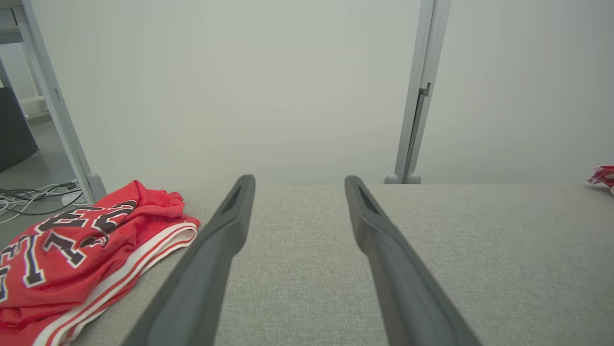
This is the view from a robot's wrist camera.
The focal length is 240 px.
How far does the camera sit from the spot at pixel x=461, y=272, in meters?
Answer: 0.226 m.
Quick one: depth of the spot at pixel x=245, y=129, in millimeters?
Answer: That's 651 mm.
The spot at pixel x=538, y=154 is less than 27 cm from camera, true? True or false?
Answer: False
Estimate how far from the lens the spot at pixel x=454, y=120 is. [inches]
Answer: 24.7 in.
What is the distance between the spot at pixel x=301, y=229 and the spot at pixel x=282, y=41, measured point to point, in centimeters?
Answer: I get 46.4 cm.
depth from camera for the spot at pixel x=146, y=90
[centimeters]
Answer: About 61.0 cm from the camera.
